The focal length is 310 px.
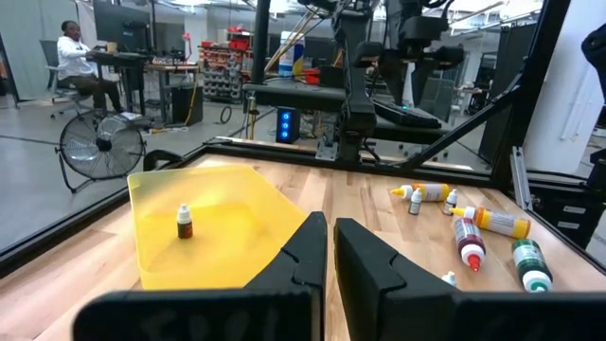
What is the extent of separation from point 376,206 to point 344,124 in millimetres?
235

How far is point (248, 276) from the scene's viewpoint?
30.9cm

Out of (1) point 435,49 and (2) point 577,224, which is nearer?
(1) point 435,49

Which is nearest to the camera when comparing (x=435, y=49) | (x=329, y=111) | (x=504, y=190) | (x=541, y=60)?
(x=435, y=49)

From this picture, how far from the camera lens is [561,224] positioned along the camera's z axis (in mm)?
797

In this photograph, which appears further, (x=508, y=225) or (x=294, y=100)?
(x=294, y=100)

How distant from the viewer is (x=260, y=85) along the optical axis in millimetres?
1134

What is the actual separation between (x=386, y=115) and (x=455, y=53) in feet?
2.35

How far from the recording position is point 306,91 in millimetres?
1113

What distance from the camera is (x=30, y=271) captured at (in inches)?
14.88

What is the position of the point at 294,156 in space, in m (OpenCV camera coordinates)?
(-0.028, -0.044, 0.809)

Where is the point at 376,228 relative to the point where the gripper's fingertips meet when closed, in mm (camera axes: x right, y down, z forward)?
(110, 75, 414)

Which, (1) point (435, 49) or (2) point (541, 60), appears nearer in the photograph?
(1) point (435, 49)

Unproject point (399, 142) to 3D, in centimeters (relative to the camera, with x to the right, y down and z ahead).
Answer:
(34.1, -11.3, 112.0)

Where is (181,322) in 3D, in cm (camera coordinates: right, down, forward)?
(-1.4, 1.7, 3.5)

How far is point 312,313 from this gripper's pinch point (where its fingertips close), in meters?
0.07

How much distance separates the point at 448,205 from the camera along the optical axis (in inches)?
23.51

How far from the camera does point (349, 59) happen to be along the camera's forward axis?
0.67 m

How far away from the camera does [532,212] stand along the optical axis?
640 millimetres

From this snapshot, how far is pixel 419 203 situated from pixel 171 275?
456 millimetres

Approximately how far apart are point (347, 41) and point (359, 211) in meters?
0.37

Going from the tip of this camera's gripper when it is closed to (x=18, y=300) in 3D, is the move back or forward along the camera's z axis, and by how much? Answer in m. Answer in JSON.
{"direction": "forward", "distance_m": 0.225}

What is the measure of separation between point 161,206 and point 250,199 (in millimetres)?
145

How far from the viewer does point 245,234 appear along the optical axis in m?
0.47

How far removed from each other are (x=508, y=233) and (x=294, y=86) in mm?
888

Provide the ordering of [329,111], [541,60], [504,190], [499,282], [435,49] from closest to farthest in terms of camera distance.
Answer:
[499,282]
[435,49]
[541,60]
[504,190]
[329,111]

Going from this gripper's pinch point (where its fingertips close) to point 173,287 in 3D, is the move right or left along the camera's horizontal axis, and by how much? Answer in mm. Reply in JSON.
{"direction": "left", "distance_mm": 133}
